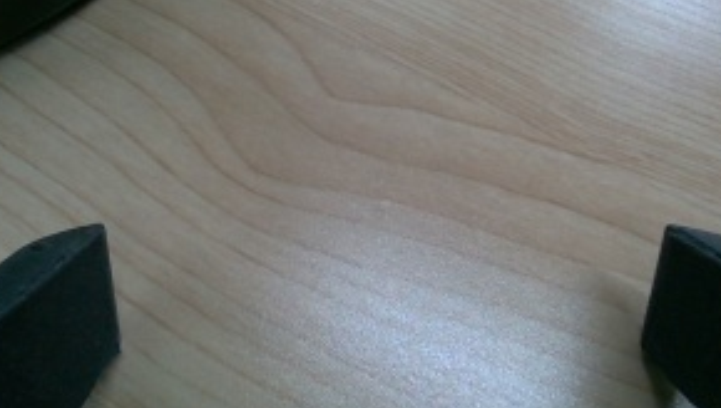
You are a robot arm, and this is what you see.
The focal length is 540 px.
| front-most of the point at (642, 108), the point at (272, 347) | The point at (272, 347) |
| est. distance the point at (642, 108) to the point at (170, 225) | 11 centimeters |
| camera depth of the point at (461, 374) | 10 centimeters |
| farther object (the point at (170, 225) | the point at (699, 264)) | The point at (170, 225) |
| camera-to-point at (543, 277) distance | 11 centimeters |
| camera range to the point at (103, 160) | 11 centimeters |
